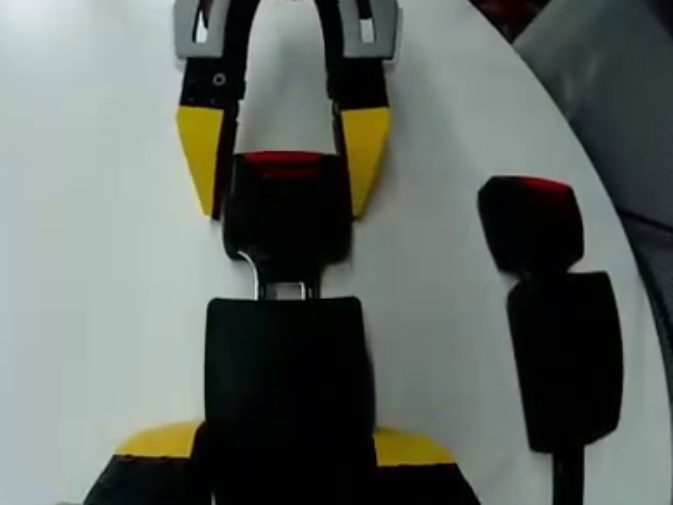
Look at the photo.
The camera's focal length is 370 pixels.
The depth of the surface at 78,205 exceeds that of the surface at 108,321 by 2 cm.
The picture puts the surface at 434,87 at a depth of 23 cm.
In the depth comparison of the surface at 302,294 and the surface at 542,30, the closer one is the surface at 302,294.
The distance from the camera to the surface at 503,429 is 13 cm.
